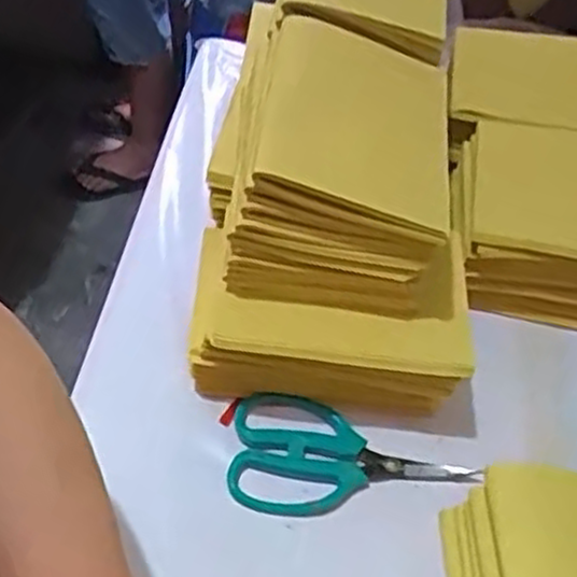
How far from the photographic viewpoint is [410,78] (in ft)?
1.857

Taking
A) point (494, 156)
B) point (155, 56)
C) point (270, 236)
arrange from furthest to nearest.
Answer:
1. point (155, 56)
2. point (494, 156)
3. point (270, 236)

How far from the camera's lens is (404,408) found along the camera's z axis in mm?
531

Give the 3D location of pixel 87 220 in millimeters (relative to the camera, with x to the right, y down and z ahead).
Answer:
(-463, -154, 1852)

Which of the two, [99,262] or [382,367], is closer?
[382,367]

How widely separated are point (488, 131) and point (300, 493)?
0.346 m

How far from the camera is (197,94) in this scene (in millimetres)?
768

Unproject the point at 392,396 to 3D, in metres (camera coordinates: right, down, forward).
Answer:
(0.066, 0.070, 0.519)

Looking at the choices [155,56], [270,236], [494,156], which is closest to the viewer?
[270,236]

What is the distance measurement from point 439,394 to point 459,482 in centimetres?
5.7

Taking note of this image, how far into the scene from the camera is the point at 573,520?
0.442 m

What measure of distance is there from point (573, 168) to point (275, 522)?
38.6 cm

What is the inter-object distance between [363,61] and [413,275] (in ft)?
0.542

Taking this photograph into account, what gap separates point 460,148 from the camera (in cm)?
66.1

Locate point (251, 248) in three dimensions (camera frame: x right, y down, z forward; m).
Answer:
(-0.022, -0.023, 0.477)

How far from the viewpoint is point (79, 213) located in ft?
6.128

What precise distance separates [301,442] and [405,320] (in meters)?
0.101

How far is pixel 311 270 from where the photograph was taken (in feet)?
1.605

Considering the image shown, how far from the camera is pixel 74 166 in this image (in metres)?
2.001

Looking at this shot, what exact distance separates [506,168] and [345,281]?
26.8cm

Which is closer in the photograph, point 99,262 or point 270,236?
point 270,236

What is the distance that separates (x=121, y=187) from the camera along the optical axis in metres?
1.929

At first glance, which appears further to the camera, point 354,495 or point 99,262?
point 99,262
